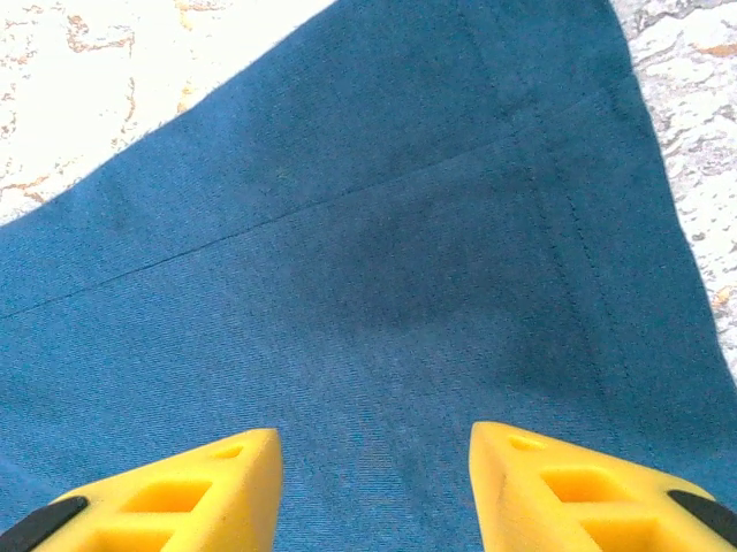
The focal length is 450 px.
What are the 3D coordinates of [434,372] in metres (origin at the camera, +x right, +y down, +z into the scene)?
(0.017, 0.024, 0.115)

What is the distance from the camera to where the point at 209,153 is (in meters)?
0.126

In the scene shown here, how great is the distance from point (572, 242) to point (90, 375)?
15.3 centimetres

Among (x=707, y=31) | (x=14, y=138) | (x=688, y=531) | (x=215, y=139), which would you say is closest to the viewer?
(x=688, y=531)

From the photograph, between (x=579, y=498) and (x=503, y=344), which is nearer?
(x=579, y=498)

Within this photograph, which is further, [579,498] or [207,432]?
[207,432]

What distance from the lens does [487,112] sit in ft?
0.340

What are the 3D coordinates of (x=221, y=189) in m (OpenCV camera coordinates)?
(-0.042, -0.025, 0.126)

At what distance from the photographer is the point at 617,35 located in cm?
9.4

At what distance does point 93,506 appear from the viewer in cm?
6.2

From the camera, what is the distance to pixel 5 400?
0.529 feet

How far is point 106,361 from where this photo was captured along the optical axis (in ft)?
0.480

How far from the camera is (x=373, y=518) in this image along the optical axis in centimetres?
12.5

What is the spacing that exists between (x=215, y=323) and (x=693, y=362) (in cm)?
12.1

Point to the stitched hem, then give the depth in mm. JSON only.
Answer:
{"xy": [553, 219], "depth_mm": 102}

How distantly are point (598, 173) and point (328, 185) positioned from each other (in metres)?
0.064

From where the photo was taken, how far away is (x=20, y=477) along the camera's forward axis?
0.163 metres

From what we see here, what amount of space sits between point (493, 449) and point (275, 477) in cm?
4.3
